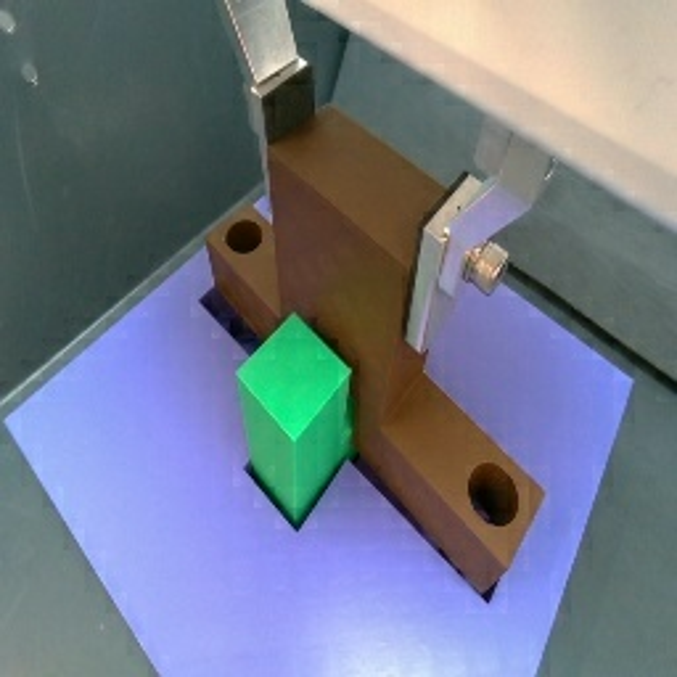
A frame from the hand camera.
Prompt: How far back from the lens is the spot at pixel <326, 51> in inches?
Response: 14.5

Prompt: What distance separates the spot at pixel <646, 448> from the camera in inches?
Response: 10.5

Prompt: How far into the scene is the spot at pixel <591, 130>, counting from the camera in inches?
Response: 2.5

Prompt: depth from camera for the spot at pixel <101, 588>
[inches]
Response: 8.2

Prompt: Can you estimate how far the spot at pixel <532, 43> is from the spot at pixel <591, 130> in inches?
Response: 0.5

